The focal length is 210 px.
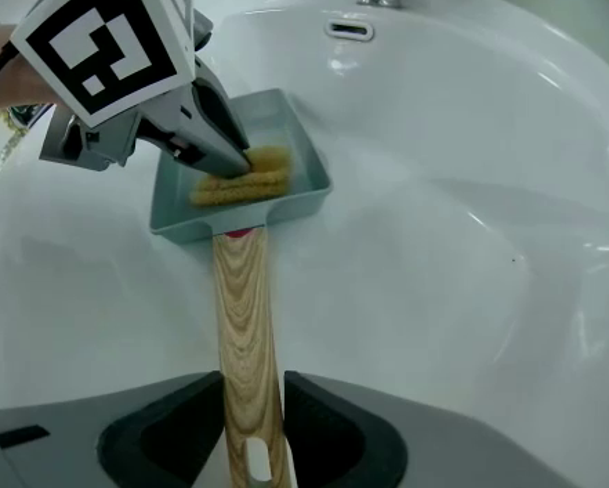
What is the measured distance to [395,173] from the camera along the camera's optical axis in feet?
0.680

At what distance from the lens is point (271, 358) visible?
0.343 ft

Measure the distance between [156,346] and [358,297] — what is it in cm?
16.3

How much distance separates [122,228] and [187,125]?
0.526 ft

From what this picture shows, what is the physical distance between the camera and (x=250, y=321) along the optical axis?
11.1 cm

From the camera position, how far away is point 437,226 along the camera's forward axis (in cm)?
17.6

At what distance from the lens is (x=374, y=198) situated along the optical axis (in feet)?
0.646

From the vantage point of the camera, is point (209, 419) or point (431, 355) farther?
point (431, 355)

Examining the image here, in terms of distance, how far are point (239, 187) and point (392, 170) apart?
0.495 ft

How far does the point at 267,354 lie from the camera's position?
10.5 centimetres

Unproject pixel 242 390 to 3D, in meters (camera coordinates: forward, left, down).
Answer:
(0.089, 0.029, 0.076)

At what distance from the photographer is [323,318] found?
0.146m

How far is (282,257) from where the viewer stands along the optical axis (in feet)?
0.555

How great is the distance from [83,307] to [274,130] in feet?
1.014

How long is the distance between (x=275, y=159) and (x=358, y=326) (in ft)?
0.504

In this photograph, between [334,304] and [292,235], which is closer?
[334,304]

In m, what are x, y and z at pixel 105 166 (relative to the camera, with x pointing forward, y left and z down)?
(0.126, 0.165, -0.074)

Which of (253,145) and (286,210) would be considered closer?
(286,210)

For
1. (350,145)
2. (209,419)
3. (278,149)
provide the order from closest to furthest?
1. (209,419)
2. (278,149)
3. (350,145)

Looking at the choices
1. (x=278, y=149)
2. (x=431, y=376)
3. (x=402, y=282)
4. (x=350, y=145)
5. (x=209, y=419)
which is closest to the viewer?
(x=209, y=419)

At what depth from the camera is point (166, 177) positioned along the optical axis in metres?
0.184

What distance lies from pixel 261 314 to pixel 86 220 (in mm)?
289

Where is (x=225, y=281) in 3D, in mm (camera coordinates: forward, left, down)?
(119, 47, 22)
